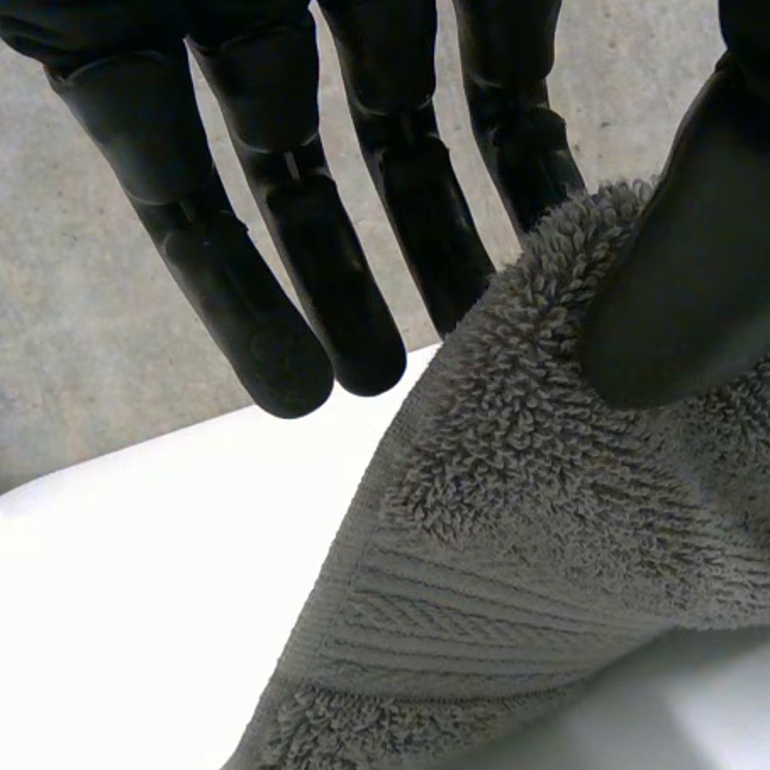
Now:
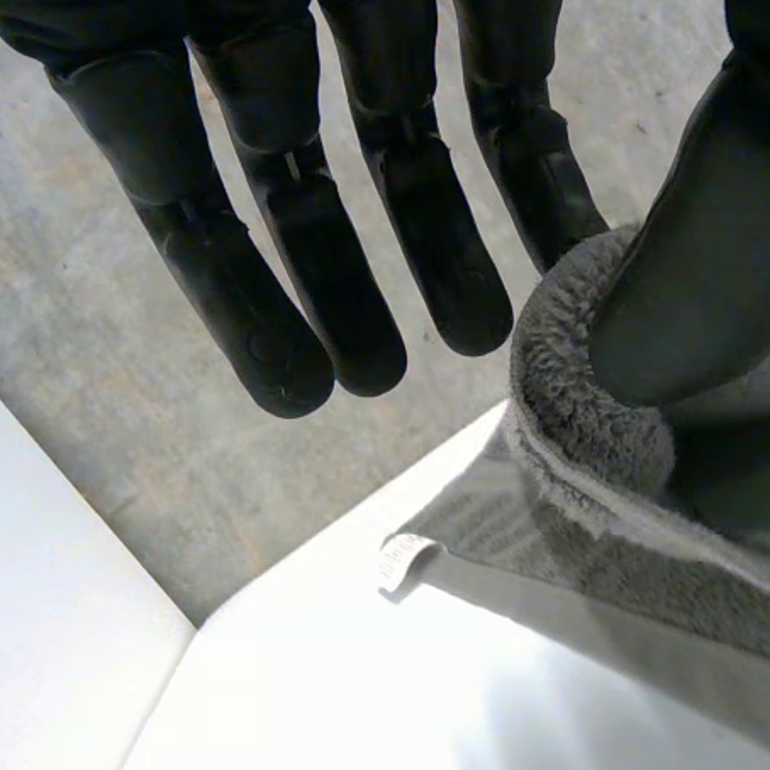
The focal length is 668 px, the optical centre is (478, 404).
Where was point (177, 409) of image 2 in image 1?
[32, 275]
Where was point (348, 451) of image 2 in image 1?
[201, 369]
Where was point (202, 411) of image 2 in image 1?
[59, 285]
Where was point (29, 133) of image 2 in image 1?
out of view
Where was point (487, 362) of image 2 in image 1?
hidden
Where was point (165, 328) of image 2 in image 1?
[40, 189]
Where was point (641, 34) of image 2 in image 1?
[605, 60]
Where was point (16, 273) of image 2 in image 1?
out of view
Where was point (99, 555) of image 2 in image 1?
out of view
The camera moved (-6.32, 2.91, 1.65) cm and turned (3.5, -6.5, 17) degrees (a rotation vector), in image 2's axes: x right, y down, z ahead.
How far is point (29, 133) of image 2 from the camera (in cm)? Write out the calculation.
Match in image 1: out of view, so can't triangulate
Estimated depth ≈ 59.7 cm
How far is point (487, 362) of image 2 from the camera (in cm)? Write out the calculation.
Match in image 1: hidden, so can't triangulate
Estimated depth ≈ 69.2 cm
